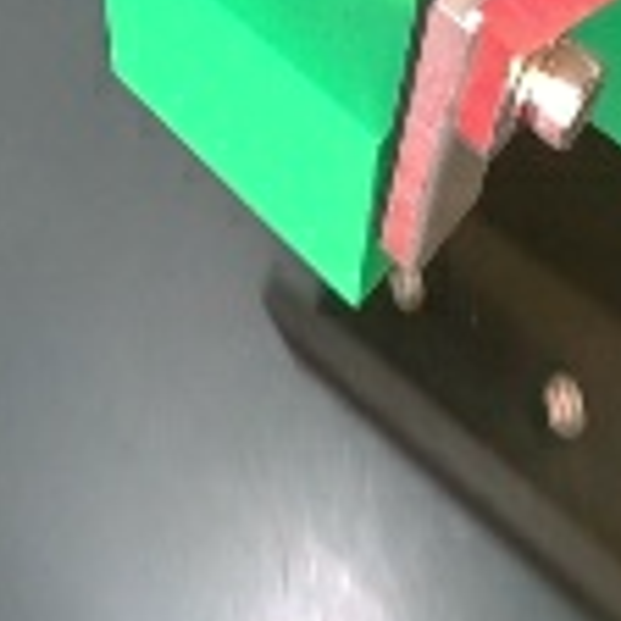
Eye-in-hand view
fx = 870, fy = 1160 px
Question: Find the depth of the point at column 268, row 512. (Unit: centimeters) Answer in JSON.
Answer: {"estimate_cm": 26.5}

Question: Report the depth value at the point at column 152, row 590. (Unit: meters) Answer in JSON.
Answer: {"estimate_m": 0.265}

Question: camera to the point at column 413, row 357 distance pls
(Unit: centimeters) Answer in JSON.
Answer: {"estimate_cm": 26.2}

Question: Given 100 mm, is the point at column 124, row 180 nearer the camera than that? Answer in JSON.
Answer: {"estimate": false}

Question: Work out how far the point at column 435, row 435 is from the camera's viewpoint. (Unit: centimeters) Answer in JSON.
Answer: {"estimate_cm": 21.4}

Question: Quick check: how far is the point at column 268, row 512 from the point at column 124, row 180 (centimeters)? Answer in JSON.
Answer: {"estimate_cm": 10.0}

